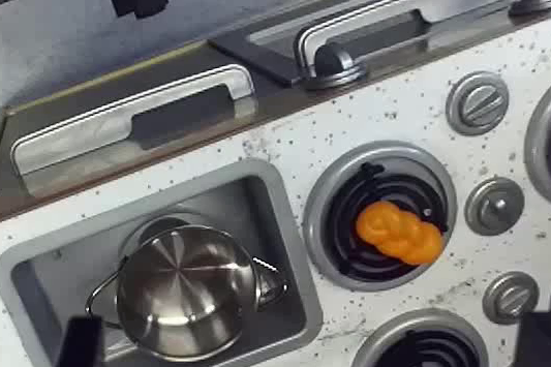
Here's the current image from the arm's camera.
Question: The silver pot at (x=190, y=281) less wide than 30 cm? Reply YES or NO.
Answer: YES

